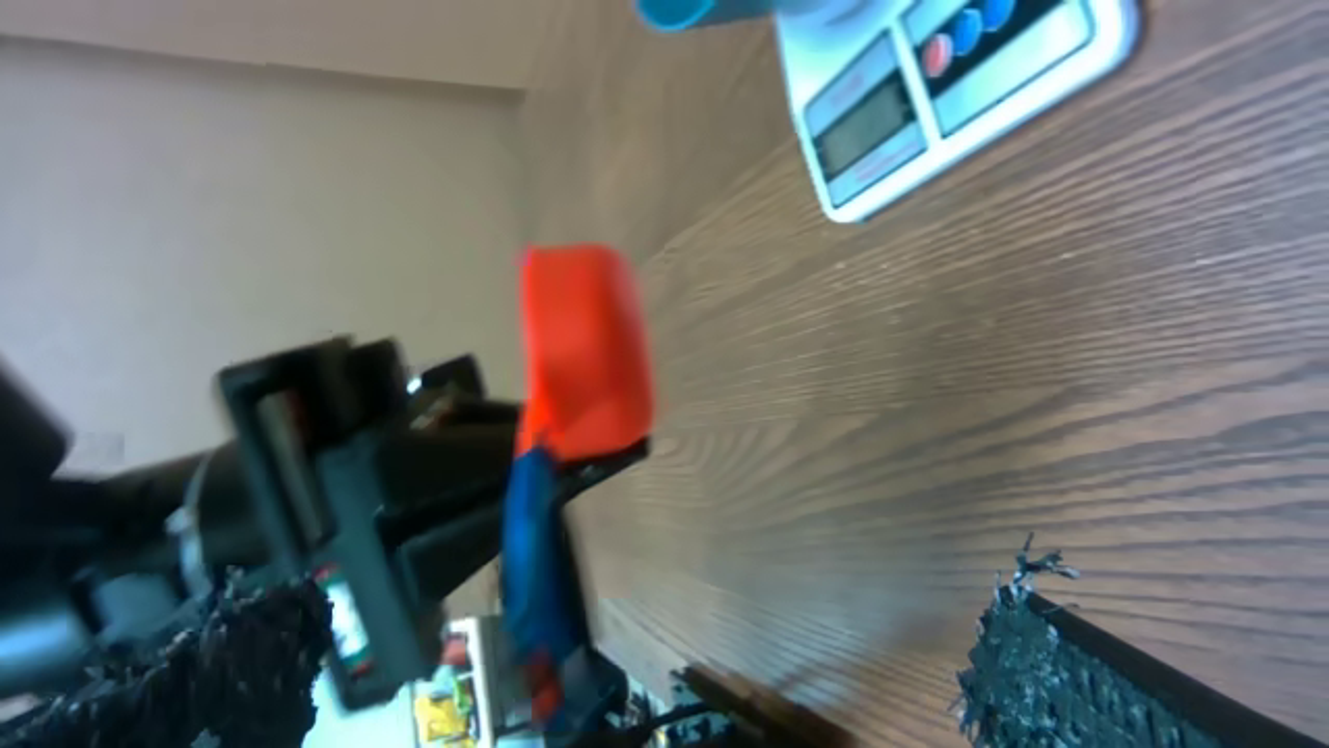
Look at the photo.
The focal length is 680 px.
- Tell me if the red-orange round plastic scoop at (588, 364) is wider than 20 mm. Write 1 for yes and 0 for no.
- 1
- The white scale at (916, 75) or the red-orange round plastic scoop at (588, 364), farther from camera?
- the white scale
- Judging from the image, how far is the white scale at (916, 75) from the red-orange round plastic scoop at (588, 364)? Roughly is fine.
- about 198 mm
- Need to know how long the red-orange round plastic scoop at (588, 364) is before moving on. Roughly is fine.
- about 58 mm
